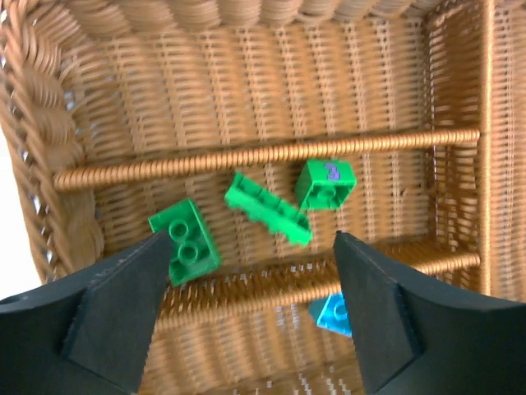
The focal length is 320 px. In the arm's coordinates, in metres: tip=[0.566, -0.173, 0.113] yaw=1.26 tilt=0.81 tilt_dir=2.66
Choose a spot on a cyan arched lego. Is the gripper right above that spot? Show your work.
Cyan arched lego: at (327, 312)
Spot straight below the gripper: (234, 214)
Gap right in the image ≈ 0.066 m
Gap up in the image ≈ -0.072 m
Image right, in the arm's axes = (cos(yaw), sin(yaw)) = (cos(1.26), sin(1.26)) = (0.306, 0.952)
Image up, in the arm's axes = (-sin(yaw), cos(yaw)) = (-0.952, 0.306)
Move = gap right × image right + gap up × image up = 0.066 × (0.306, 0.952) + (-0.072) × (-0.952, 0.306) = (0.089, 0.041) m
New position = tip + move = (0.566, -0.173) + (0.089, 0.041) = (0.655, -0.132) m
Distance to move = √(0.089² + 0.041²) = 0.098 m
Lined up (within 0.02 m)? 0.098 ≥ 0.02, so no
